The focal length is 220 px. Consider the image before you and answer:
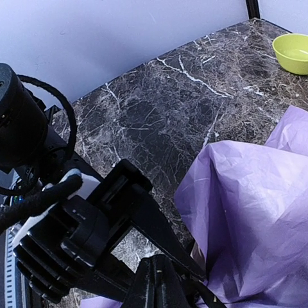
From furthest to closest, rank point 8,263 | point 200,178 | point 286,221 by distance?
point 8,263 > point 200,178 > point 286,221

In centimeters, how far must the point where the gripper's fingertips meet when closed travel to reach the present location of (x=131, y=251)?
21.1

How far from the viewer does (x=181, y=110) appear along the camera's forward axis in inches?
16.25

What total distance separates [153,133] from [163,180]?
0.105 metres

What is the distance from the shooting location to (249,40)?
47.7cm

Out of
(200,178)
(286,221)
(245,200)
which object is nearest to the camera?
(286,221)

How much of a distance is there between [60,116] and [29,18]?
0.976ft

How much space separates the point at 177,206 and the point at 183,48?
50.9 centimetres

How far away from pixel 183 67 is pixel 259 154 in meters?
0.406

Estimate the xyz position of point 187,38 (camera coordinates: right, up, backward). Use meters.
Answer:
(0.103, 0.355, -0.606)

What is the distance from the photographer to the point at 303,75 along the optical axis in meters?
0.349

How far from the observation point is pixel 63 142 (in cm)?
18.3

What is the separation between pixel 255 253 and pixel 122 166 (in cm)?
11.8

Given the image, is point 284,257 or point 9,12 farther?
point 9,12

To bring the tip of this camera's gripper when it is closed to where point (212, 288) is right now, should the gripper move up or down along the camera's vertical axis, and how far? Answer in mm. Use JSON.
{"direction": "down", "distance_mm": 70}

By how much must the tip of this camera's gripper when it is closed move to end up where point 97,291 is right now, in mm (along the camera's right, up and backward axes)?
(-38, -39, -29)

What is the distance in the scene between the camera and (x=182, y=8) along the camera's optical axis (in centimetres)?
53.8

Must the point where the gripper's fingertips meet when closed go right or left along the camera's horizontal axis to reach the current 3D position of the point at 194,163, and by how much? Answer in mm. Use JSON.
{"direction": "right", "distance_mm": 33}

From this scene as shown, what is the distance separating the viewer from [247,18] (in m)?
0.572

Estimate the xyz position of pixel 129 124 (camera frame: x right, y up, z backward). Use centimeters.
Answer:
(-4.9, 6.1, -44.5)

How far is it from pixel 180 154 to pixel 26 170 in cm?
24.4

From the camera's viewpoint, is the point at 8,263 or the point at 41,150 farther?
the point at 8,263

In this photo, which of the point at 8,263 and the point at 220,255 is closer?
the point at 220,255

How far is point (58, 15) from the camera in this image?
1.537 feet

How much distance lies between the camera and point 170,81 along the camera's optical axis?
483 mm

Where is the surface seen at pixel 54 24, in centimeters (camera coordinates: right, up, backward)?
(-26.8, 35.0, -48.3)

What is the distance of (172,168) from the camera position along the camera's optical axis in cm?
34.4
